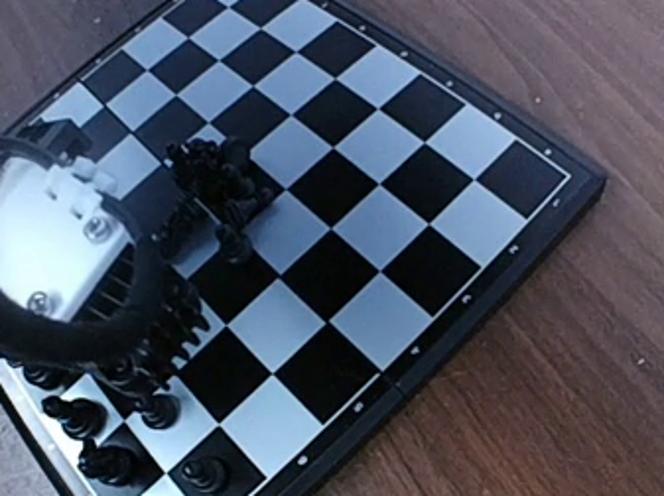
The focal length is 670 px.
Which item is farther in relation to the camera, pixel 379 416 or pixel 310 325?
pixel 310 325

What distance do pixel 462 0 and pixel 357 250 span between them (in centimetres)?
18.4

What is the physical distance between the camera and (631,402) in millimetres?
265

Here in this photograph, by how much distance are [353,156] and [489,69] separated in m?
0.099

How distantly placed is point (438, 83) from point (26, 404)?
25.9 centimetres

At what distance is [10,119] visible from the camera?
39.9cm

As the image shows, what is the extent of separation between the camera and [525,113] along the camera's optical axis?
1.108 feet

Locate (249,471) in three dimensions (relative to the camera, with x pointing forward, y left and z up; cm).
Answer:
(26.3, 3.4, -9.1)

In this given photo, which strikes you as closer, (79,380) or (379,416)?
(379,416)

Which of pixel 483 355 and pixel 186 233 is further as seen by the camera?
pixel 186 233

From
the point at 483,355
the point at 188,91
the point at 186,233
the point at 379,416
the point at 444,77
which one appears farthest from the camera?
the point at 188,91

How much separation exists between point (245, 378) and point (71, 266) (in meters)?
0.131

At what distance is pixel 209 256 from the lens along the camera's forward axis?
310mm

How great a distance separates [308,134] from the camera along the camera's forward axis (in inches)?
13.06

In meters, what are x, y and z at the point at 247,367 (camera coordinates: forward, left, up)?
(0.283, 0.036, -0.051)

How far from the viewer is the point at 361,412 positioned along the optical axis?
267 millimetres

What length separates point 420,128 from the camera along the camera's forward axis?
1.059 ft

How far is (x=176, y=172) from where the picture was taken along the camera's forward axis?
12.87 inches

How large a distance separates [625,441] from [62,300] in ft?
0.746

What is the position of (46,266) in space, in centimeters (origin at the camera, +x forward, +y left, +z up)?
(16.6, 7.6, -0.5)

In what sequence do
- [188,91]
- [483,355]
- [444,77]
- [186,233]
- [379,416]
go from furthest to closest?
1. [188,91]
2. [444,77]
3. [186,233]
4. [483,355]
5. [379,416]

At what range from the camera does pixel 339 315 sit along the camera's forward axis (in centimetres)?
28.7

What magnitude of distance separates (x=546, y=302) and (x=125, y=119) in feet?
0.795
